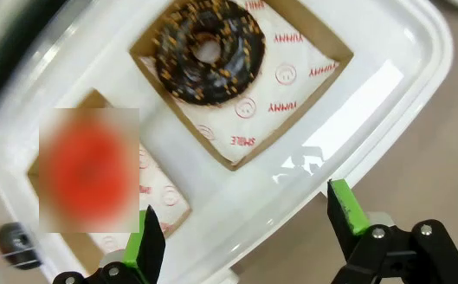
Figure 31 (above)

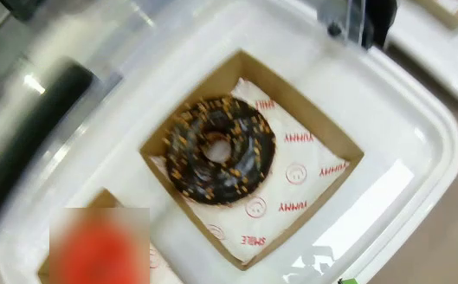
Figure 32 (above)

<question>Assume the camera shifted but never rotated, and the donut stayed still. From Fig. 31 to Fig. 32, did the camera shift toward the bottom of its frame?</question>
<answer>no</answer>
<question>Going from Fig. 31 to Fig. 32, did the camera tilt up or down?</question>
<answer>up</answer>
